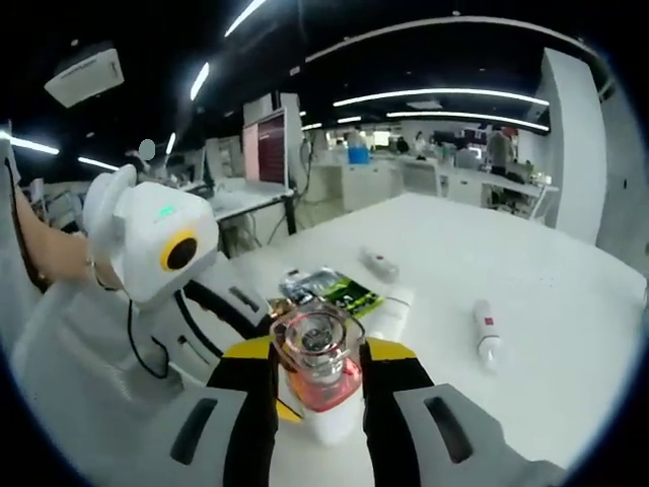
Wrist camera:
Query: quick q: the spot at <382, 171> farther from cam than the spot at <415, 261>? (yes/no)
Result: yes
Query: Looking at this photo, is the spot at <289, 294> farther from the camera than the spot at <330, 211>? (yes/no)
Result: no
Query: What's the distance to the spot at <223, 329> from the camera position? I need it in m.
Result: 0.31 m
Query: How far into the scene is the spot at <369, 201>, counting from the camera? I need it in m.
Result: 2.76 m
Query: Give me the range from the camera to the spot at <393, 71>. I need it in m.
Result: 2.97 m
